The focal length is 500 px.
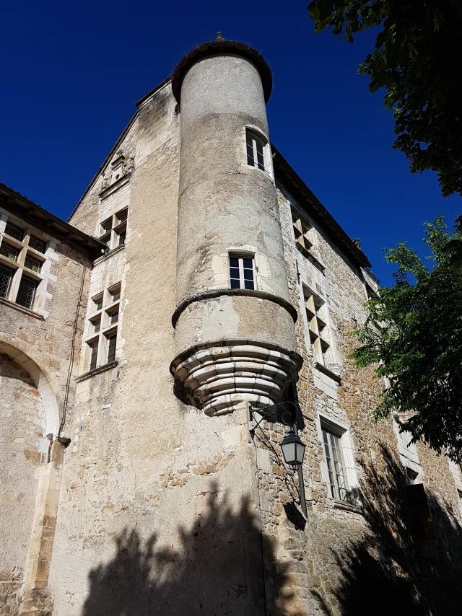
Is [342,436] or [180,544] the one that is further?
[342,436]

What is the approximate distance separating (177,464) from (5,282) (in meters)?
5.74

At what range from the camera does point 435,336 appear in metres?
8.82

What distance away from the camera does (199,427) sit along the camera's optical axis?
782 cm

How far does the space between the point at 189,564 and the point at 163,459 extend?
167 centimetres

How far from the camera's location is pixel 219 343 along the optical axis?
760 centimetres

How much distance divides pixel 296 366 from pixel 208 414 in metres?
1.62

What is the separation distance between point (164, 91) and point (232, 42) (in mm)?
2898

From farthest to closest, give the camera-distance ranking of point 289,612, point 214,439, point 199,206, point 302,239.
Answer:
point 302,239, point 199,206, point 214,439, point 289,612

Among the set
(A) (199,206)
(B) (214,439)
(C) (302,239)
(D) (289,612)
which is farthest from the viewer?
(C) (302,239)

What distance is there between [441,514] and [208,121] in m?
12.4

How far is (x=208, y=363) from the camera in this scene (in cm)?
761

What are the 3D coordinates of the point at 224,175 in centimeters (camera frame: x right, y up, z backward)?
(-13, 255, -959)

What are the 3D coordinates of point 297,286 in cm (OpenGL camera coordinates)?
(147, 49, -1109)

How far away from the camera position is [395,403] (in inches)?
375

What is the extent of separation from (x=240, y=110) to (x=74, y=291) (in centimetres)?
566

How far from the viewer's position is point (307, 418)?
9.14 meters

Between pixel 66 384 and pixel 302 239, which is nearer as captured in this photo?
pixel 66 384

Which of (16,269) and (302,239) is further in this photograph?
(302,239)

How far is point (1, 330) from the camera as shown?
9844mm

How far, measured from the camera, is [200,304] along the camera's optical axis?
8.15 meters

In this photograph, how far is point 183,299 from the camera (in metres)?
8.50

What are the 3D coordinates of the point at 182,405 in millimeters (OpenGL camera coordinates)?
(-799, -1616, -8281)
